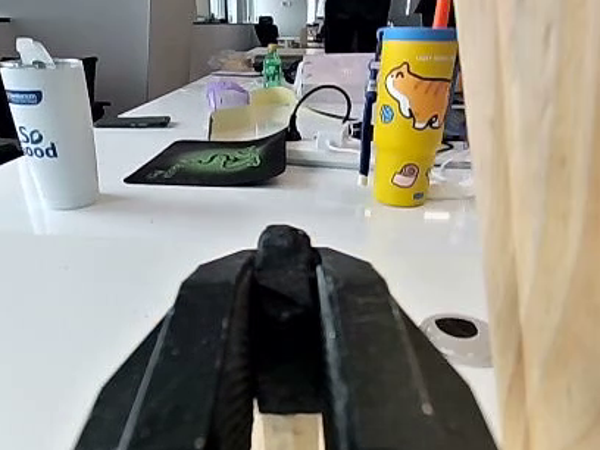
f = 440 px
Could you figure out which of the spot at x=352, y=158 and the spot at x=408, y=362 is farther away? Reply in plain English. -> It's the spot at x=352, y=158.
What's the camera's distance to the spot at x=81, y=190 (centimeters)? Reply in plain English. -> The spot at x=81, y=190 sits about 52.4 centimetres away.
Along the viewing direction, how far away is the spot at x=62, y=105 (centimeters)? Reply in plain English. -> The spot at x=62, y=105 sits about 47.8 centimetres away.
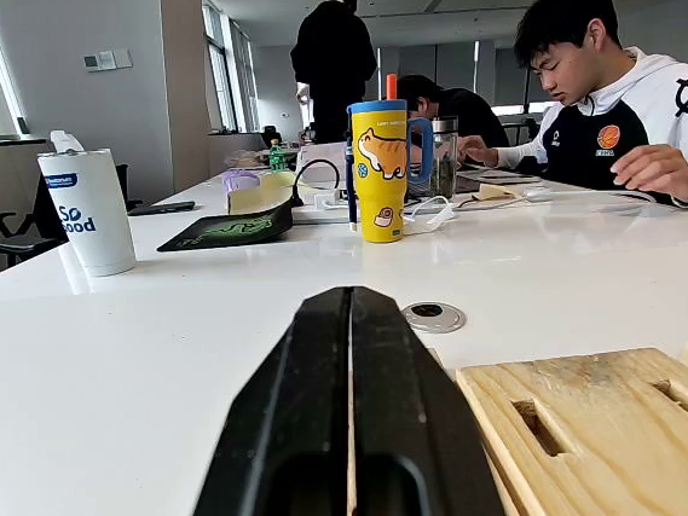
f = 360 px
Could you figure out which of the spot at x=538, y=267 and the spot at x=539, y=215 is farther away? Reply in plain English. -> It's the spot at x=539, y=215.
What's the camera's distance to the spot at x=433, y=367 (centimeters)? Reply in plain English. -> The spot at x=433, y=367 sits about 6.7 centimetres away.
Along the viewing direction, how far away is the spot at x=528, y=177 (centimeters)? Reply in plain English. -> The spot at x=528, y=177 sits about 108.2 centimetres away.
